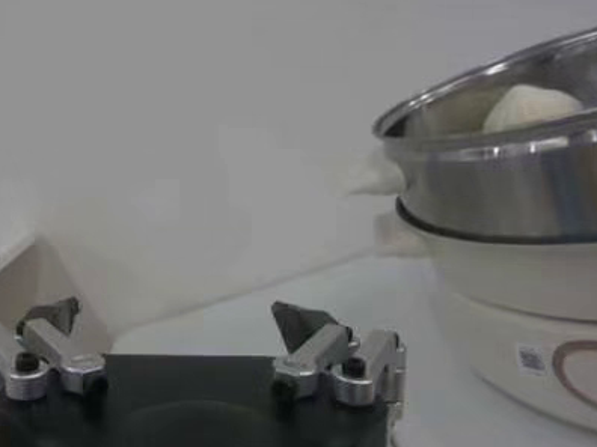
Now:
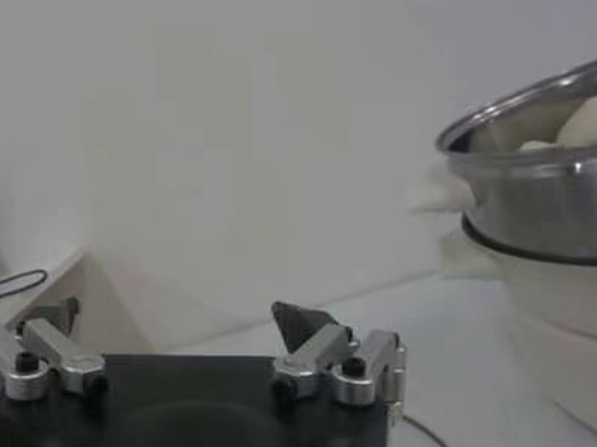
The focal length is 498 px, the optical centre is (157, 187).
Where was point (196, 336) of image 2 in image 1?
[150, 316]
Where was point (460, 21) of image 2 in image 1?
[402, 10]
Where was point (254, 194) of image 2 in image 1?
[205, 177]
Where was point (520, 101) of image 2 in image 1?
[451, 89]
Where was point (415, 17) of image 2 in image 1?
[360, 5]
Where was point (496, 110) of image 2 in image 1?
[429, 97]
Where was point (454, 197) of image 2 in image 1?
[387, 180]
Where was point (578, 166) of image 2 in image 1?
[496, 150]
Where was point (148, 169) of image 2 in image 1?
[101, 151]
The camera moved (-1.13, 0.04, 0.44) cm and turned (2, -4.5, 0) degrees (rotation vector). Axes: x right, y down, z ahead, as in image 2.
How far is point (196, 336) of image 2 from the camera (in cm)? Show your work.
Match in image 1: (150, 316)
Lens distortion: small
Without the rotation = (150, 316) rotated by (-2, 4.5, 0) degrees = (189, 335)
Parallax in x = 189 - 196 = -7 px, too small to triangulate
Depth ≈ 77.5 cm
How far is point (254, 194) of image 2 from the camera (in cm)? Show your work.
Match in image 1: (205, 177)
Lens distortion: small
Without the rotation = (205, 177) rotated by (-2, 4.5, 0) degrees = (245, 194)
Parallax in x = 245 - 254 = -9 px, too small to triangulate
Depth ≈ 71.3 cm
